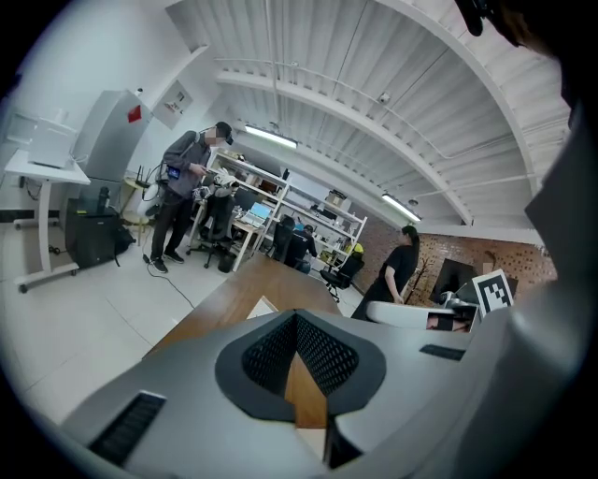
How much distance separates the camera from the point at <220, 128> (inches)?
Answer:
Around 42.6 inches.
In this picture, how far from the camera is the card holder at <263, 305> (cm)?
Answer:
Around 28.9 centimeters.
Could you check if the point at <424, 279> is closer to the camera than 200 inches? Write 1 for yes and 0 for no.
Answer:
1
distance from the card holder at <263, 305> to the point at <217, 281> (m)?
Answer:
Around 1.619 meters.
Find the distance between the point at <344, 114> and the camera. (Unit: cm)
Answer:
Around 151.2 centimeters.
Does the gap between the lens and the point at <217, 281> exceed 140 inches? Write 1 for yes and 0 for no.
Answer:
0
